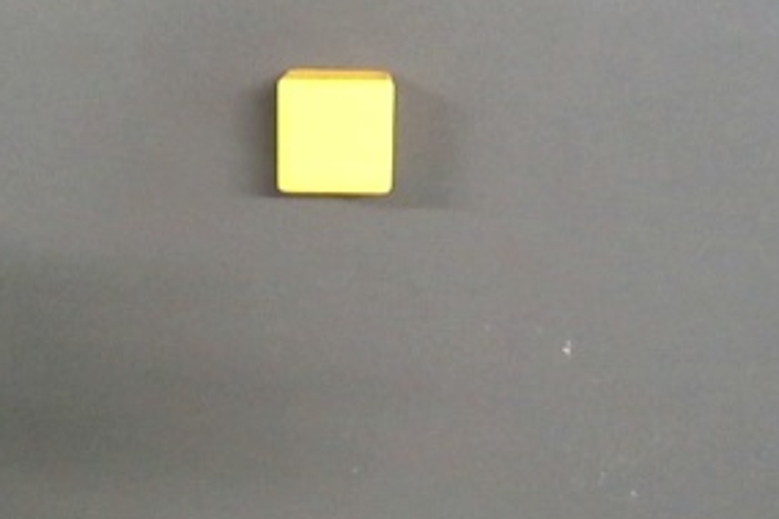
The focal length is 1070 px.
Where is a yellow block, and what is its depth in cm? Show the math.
Position in the image: (336, 113)
Opposite edges: (336, 70), (336, 193)
Span in the image = 193 - 70 = 123 px
Physical span ~ 5.4 cm
Depth = focal length * physical span / span in the image = 1070 * 5.4 / 123 = 47.0 cm
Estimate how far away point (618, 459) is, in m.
0.55
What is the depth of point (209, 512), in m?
0.56
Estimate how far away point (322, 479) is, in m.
0.56
